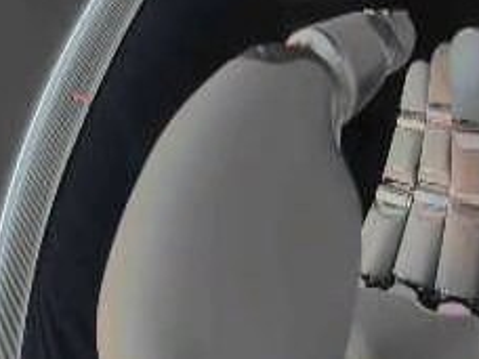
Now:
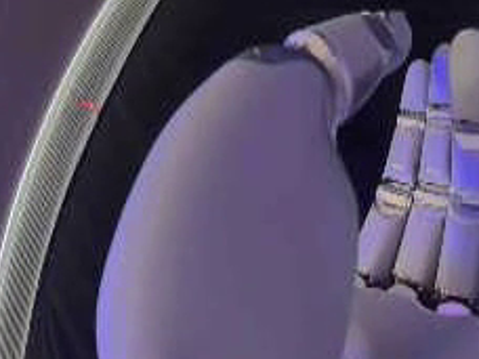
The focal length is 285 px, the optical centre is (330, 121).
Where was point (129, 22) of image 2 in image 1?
[119, 13]
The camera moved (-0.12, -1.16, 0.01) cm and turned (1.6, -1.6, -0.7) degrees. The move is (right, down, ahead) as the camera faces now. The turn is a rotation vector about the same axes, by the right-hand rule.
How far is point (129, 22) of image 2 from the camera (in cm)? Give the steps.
In image 1: (119, 13)
Lens distortion: too large to triangulate
Estimated depth ≈ 139.4 cm
